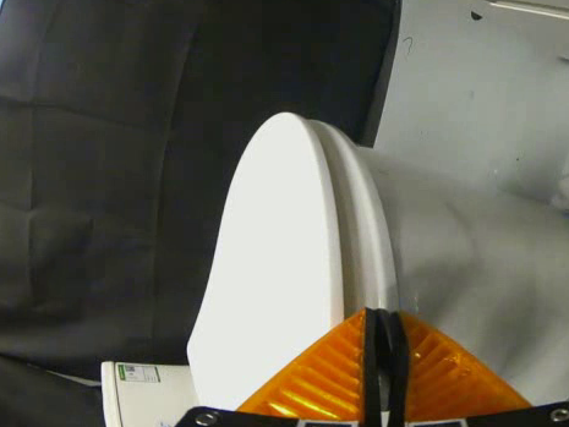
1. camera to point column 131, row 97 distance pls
Around 33.6 inches
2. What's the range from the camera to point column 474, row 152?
Around 24.9 inches
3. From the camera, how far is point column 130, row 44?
Around 31.8 inches
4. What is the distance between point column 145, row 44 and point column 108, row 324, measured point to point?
Around 32.6 inches
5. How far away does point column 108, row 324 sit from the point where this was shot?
Around 40.1 inches
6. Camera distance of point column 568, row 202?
Around 18.0 inches
